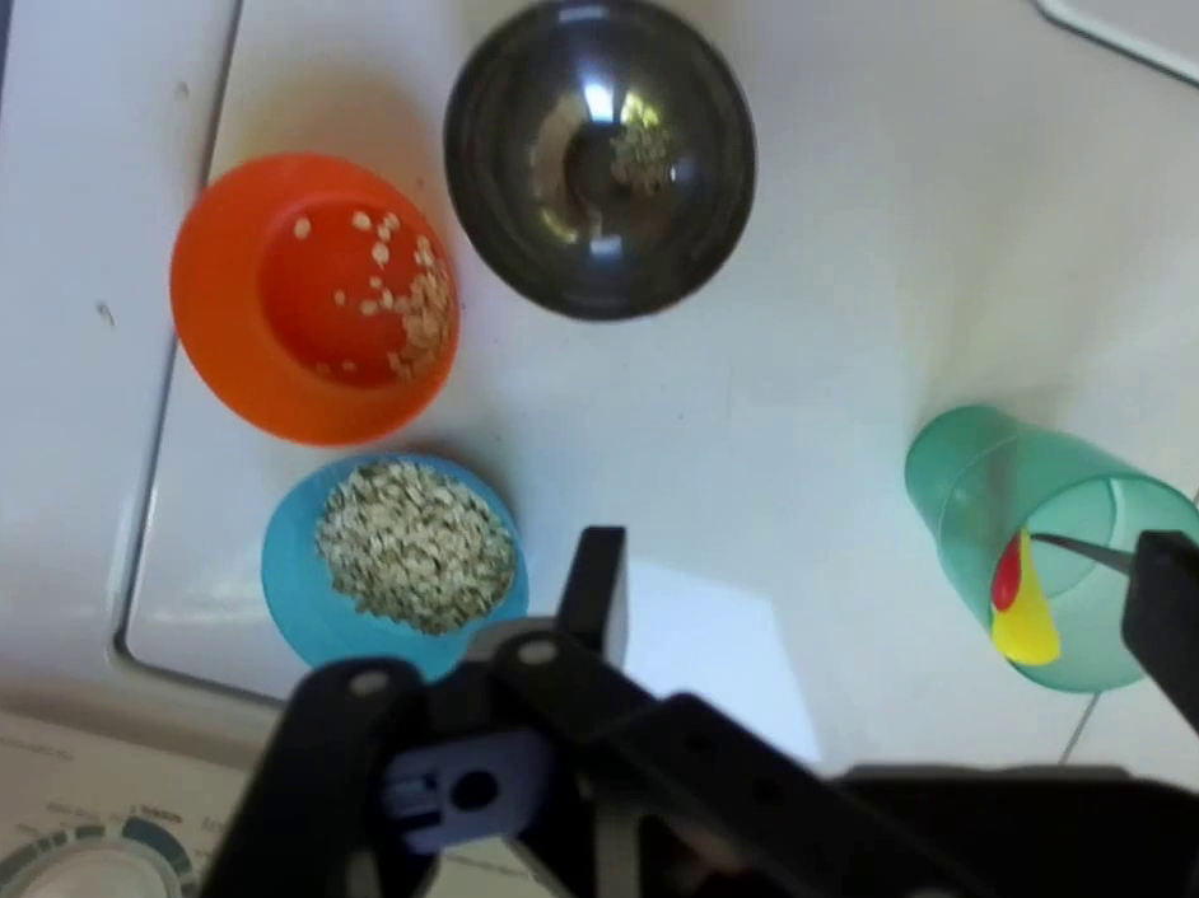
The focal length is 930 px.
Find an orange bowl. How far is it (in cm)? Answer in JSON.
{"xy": [315, 294], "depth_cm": 42.8}
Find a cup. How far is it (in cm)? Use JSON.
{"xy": [1004, 478], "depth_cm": 35.9}
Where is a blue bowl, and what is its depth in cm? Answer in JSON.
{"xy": [331, 634], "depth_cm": 45.5}
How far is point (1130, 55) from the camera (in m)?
0.42
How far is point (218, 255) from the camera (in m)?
0.40
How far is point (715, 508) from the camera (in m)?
0.47
